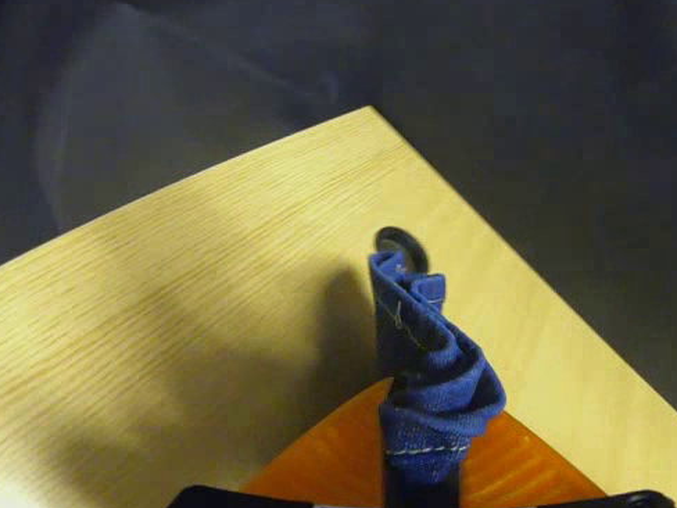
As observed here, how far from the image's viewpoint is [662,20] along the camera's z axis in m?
0.228

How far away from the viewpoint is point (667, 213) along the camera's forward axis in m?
0.320

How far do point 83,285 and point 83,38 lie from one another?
0.384 meters

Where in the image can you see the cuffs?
(427, 360)

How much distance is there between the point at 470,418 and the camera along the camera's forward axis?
0.112 metres

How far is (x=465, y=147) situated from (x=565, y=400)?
29.8 centimetres

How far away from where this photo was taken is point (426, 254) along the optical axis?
0.372 meters

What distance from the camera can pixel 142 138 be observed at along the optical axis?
0.516 metres

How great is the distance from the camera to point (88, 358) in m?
0.190

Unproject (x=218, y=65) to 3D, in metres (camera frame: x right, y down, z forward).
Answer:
(-0.146, -0.234, 0.452)

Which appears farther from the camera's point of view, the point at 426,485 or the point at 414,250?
the point at 414,250

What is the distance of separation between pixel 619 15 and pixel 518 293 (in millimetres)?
309

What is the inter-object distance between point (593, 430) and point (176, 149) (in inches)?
23.39

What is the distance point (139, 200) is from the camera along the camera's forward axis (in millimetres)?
259

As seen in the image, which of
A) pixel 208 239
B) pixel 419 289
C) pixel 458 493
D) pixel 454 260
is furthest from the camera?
pixel 454 260

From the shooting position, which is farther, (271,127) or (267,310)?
(271,127)

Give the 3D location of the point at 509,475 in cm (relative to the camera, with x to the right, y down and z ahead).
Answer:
(3.7, 6.2, 8.8)

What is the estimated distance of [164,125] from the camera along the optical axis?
50.6 centimetres
